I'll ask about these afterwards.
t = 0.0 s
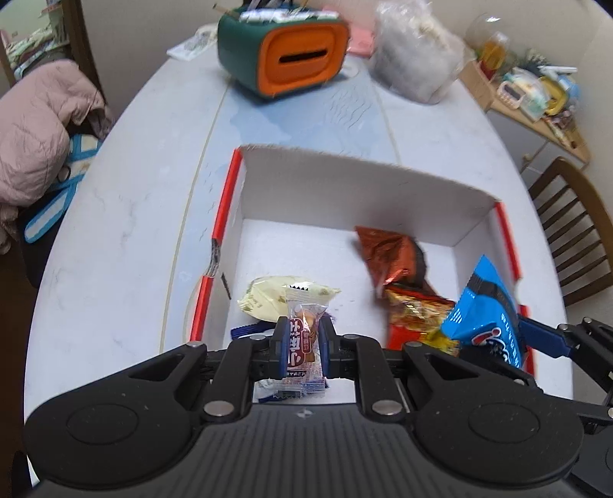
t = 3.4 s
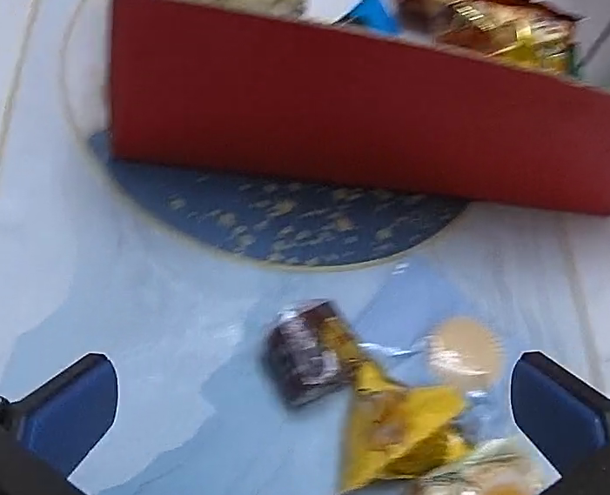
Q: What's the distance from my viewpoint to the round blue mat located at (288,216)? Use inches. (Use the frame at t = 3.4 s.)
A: 11.9 inches
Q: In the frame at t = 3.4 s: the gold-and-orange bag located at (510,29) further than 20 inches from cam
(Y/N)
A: N
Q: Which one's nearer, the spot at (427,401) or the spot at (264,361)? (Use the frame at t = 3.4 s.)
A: the spot at (427,401)
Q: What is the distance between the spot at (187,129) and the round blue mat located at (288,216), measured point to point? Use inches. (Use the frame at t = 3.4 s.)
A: 2.5 inches
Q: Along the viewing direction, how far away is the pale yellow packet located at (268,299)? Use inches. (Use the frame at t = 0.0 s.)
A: 9.0 inches
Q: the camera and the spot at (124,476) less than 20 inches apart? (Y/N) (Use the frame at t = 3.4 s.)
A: Y
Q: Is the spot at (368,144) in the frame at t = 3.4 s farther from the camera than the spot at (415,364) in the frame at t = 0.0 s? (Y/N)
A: Y
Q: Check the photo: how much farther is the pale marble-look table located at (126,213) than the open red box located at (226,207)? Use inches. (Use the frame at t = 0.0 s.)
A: 3.8 inches
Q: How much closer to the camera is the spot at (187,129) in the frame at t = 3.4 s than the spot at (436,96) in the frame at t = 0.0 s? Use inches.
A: 9.3 inches
